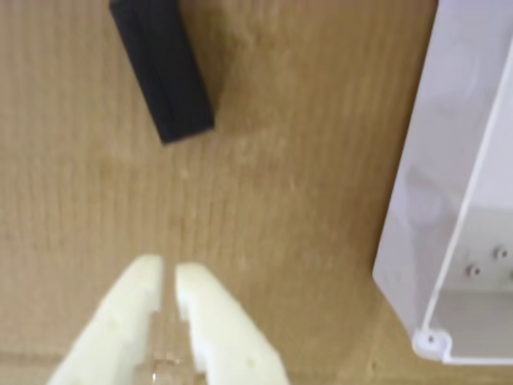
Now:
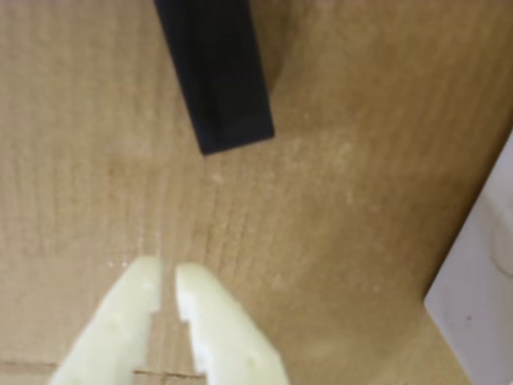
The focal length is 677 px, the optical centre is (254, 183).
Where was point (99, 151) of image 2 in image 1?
[90, 157]
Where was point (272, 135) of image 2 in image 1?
[213, 124]
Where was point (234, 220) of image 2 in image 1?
[202, 210]
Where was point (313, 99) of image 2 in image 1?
[252, 104]
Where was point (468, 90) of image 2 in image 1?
[372, 89]
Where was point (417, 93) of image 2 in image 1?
[332, 94]
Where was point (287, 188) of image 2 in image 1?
[240, 179]
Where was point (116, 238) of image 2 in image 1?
[109, 231]
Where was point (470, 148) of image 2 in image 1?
[381, 136]
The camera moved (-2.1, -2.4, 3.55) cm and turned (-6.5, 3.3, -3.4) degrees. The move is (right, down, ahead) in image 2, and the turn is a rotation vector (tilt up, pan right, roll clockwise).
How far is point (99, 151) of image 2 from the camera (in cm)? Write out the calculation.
In image 1: (90, 157)
Lens distortion: small
Corrected for the turn = (90, 157) rotated by (6.5, -3.3, 3.4) degrees = (50, 67)
Shift in y = 67 - 151 = -84 px
Pixels from centre = 67 - 183 = -116 px
Depth = (focal length * move down - pixels from centre * move ahead) / shift = (677 * (-2.4) - (-116) * 3.55) / (-84) = (-1624.8 - (-411.8)) / (-84) = -1213 / (-84) = 14.4 cm
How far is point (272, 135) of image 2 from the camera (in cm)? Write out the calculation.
In image 1: (213, 124)
Lens distortion: small
Corrected for the turn = (213, 124) rotated by (6.5, -3.3, 3.4) degrees = (179, 41)
Shift in y = 41 - 135 = -94 px
Pixels from centre = 41 - 183 = -142 px
Depth = (focal length * move down - pixels from centre * move ahead) / shift = (677 * (-2.4) - (-142) * 3.55) / (-94) = (-1624.8 - (-504.1)) / (-94) = -1120.7 / (-94) = 11.9 cm
